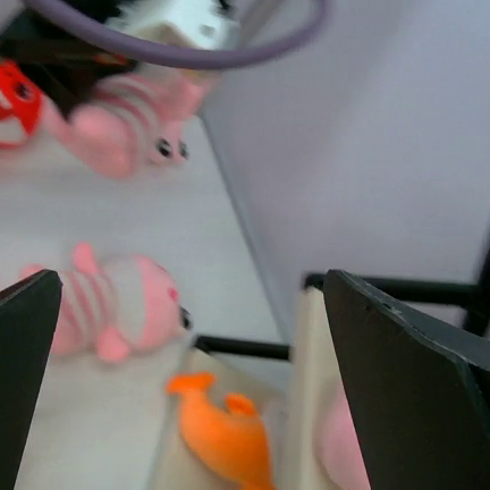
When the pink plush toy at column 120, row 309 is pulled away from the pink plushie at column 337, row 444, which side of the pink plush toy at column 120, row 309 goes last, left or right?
right
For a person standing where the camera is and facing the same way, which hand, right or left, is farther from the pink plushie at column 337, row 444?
left
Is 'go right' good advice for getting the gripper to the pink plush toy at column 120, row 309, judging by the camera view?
no
